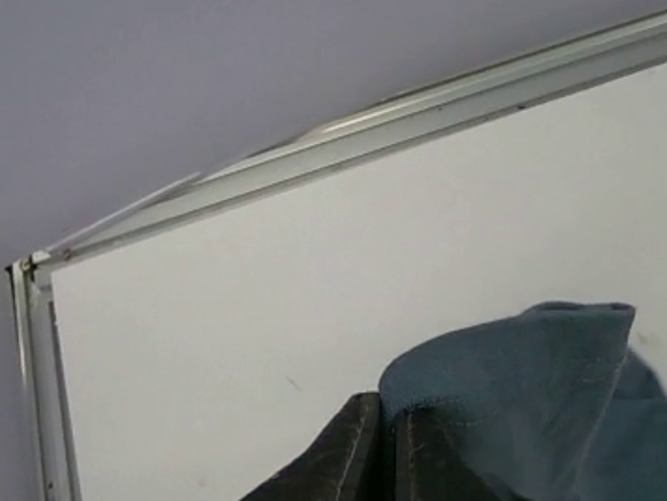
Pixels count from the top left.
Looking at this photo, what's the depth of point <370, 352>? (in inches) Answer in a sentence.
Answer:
The distance from the camera to point <370, 352> is 24.2 inches.
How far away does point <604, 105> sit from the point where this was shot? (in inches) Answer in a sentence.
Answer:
The estimated depth of point <604, 105> from the camera is 27.1 inches.
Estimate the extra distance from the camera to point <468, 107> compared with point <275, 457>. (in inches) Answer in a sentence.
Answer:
Depth-wise, point <468, 107> exceeds point <275, 457> by 5.2 inches.
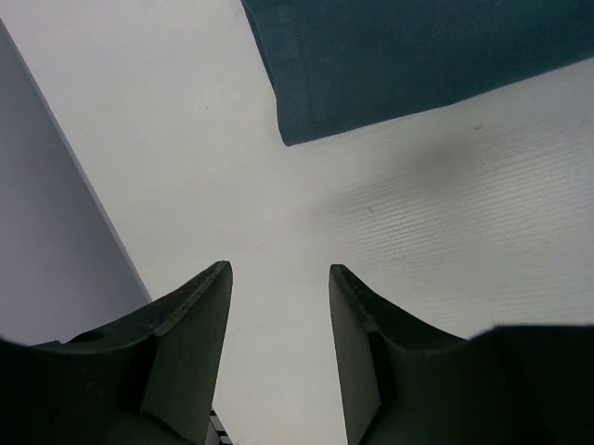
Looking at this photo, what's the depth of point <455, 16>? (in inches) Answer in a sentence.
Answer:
The distance from the camera to point <455, 16> is 6.6 inches.
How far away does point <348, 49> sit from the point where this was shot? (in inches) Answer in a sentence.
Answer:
The estimated depth of point <348, 49> from the camera is 7.5 inches.
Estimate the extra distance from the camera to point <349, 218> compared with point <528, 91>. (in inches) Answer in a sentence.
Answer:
Depth-wise, point <349, 218> exceeds point <528, 91> by 2.4 inches.
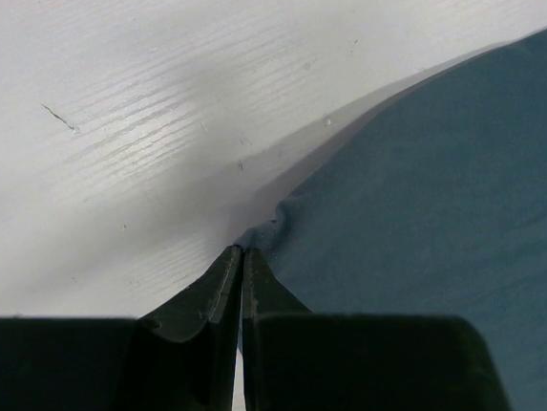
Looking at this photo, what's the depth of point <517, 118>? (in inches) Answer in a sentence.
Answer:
The distance from the camera to point <517, 118> is 8.2 inches.
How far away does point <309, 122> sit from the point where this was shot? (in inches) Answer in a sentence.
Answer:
The estimated depth of point <309, 122> from the camera is 7.6 inches.
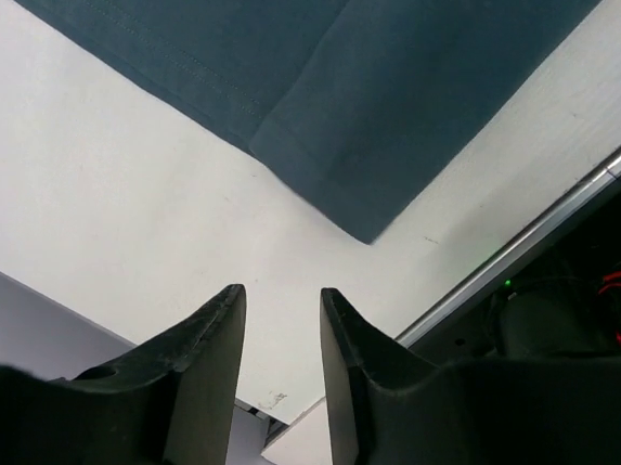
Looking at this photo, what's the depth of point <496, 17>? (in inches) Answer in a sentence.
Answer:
The distance from the camera to point <496, 17> is 7.2 inches.
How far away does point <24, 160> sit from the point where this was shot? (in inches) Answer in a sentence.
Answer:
The estimated depth of point <24, 160> from the camera is 10.6 inches.
